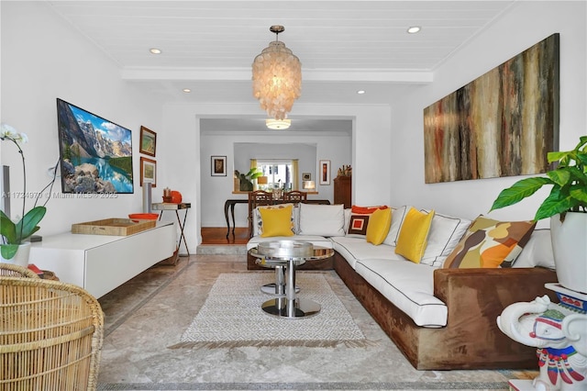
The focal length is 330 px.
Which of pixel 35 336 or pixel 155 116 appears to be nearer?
pixel 35 336

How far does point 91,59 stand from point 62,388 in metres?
3.03

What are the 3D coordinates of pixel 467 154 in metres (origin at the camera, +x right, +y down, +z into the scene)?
(1.63, -0.38, 3.07)

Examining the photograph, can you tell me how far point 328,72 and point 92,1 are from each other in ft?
7.71

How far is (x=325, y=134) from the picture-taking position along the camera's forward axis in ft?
27.0

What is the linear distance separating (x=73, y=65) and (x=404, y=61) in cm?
323

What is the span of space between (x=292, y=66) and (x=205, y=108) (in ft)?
9.10

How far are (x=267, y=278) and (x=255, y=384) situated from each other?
209 centimetres

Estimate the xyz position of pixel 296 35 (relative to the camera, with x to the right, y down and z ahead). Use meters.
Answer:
(0.03, -1.44, 2.94)

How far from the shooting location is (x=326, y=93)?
464 cm

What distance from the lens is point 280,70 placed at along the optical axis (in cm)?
272

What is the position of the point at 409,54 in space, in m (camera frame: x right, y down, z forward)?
(1.20, -1.46, 3.39)

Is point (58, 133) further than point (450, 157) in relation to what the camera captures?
No

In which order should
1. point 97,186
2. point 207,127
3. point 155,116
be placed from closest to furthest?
point 97,186
point 155,116
point 207,127

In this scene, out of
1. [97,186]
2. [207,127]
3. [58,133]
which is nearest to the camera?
[58,133]

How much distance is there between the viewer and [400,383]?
67.3 inches

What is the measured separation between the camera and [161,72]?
12.3 feet

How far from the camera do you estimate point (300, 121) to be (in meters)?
6.92

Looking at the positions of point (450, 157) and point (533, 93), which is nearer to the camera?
point (533, 93)

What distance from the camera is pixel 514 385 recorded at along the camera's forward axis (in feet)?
4.94

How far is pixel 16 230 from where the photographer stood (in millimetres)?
1825

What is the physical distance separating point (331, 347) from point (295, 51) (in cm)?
270

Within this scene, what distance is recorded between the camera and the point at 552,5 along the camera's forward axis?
2119mm
